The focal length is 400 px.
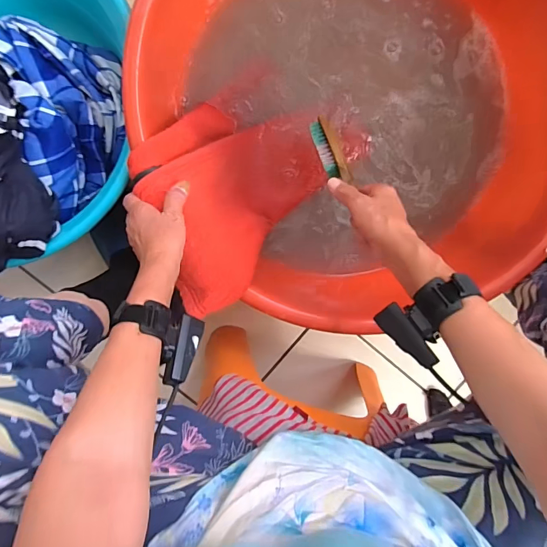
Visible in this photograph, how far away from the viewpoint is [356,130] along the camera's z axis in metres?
0.666

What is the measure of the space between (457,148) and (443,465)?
515 millimetres

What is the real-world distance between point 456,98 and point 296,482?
24.96 inches

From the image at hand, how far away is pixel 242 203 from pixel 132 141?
0.676 ft

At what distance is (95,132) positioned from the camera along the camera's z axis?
602 mm

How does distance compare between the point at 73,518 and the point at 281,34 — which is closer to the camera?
the point at 73,518

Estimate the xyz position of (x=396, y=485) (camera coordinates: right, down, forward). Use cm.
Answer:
(11.0, 19.0, 38.8)

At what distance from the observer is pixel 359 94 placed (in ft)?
2.145

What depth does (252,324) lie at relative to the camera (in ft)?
2.597

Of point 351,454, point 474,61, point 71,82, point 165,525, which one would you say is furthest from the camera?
point 474,61

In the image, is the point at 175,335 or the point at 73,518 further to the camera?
the point at 175,335

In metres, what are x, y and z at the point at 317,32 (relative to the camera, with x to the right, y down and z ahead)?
(0.073, -0.404, 0.632)

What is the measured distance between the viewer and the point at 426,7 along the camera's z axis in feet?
2.089

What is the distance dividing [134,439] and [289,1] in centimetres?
66.1

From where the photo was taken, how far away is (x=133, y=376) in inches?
13.10

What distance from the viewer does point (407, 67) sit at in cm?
65.9

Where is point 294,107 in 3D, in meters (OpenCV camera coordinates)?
(0.034, -0.282, 0.648)

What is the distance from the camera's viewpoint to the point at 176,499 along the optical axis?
0.361 metres

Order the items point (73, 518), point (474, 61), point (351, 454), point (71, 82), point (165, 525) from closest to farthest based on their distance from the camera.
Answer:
point (73, 518), point (165, 525), point (351, 454), point (71, 82), point (474, 61)

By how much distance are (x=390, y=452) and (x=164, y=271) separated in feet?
0.989

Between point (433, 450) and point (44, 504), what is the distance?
0.346 m

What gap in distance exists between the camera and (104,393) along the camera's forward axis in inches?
12.26

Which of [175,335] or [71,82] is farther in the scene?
[71,82]
